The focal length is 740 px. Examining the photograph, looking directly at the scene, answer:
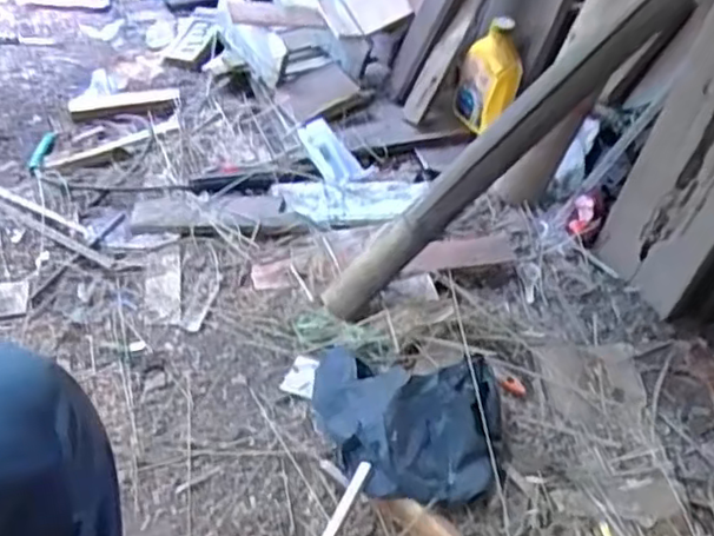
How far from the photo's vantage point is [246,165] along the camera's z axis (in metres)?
1.360

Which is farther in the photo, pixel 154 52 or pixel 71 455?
pixel 154 52

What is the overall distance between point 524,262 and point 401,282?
0.219m

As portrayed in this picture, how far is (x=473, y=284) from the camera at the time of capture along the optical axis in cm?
114.8

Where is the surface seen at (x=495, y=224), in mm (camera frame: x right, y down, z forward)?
(232, -72, 1267)

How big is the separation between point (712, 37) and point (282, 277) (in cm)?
67.3

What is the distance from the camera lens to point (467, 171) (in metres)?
0.959

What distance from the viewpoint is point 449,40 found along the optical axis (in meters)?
1.432

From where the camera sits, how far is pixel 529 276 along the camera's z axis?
1178mm

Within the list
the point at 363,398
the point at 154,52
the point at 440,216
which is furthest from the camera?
the point at 154,52

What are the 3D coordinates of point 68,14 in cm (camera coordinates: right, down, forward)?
(-66.4, -58.1, 171.1)

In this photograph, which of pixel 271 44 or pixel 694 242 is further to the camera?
pixel 271 44

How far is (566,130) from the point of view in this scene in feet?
4.231

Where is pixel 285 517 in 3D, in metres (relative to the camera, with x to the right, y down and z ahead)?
(-0.081, 0.285, 0.829)

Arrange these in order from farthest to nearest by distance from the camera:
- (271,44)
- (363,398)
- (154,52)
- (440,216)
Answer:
1. (154,52)
2. (271,44)
3. (440,216)
4. (363,398)

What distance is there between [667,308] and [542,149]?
33.6cm

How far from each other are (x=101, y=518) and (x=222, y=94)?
1.209 m

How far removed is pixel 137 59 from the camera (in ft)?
5.242

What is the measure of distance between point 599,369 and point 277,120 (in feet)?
2.431

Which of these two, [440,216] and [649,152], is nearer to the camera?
[440,216]

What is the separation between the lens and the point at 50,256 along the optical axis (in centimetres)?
111.1

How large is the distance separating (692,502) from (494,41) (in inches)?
31.43

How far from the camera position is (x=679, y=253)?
109.7cm
